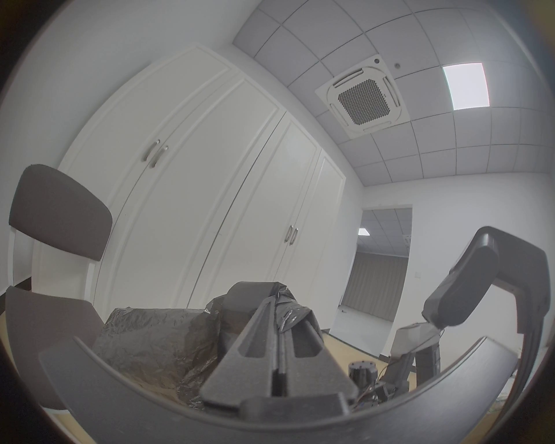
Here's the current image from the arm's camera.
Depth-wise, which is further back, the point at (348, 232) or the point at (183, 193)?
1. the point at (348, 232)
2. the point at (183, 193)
1
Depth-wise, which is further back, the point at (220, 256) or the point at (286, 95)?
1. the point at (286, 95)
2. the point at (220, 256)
1
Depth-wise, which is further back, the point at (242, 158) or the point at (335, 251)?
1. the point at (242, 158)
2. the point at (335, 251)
2
